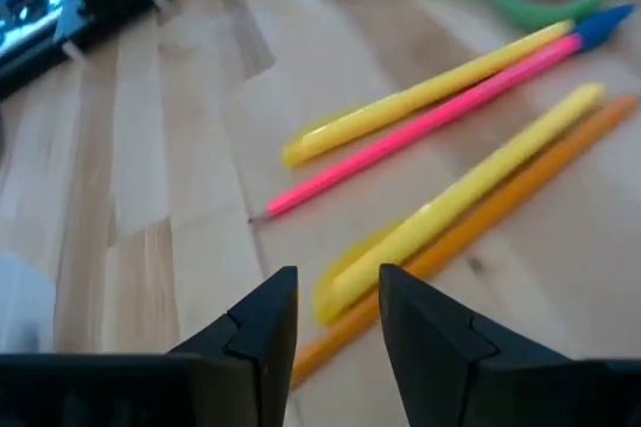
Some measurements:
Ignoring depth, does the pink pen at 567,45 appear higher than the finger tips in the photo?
Yes.
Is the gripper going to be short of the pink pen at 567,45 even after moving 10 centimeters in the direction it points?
No
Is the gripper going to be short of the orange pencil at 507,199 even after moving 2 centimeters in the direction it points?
Yes
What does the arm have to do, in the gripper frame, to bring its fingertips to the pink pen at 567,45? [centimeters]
9.9 centimeters right, 6.9 centimeters up and 7.7 centimeters forward.
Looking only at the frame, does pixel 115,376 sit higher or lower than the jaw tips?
Lower.
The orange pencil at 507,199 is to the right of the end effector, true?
Yes
